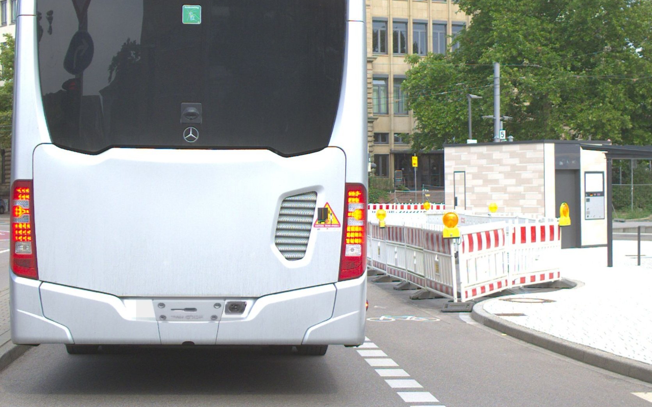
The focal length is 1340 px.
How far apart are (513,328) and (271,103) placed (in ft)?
21.9

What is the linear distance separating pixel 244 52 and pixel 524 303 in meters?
9.64

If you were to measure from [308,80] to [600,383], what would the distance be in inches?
145

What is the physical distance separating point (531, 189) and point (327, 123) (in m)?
27.1

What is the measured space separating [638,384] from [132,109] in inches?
187

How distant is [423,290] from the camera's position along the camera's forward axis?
853 inches

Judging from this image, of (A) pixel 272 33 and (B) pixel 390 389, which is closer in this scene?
(A) pixel 272 33

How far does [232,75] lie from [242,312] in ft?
5.30

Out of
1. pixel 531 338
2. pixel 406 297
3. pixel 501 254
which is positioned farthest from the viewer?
pixel 406 297

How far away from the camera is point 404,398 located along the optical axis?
999 cm

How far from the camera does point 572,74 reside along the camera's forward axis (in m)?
79.7

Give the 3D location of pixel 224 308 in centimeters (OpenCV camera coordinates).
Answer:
(-70, 72, 933)

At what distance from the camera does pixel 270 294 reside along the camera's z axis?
30.1ft

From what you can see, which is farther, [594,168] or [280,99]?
[594,168]

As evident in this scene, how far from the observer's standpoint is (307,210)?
30.2ft

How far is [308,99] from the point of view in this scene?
9.15m

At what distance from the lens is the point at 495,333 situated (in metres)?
14.9

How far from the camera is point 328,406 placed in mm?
9454

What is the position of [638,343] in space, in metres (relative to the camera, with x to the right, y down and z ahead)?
(3.03, 1.36, 13.05)

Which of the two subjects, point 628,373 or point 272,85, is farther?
point 628,373

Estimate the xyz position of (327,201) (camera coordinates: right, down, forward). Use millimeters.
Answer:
(13, -10, 9242)

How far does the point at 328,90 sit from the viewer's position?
923 centimetres

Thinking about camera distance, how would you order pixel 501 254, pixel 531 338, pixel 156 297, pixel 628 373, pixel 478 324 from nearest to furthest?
pixel 156 297 → pixel 628 373 → pixel 531 338 → pixel 478 324 → pixel 501 254
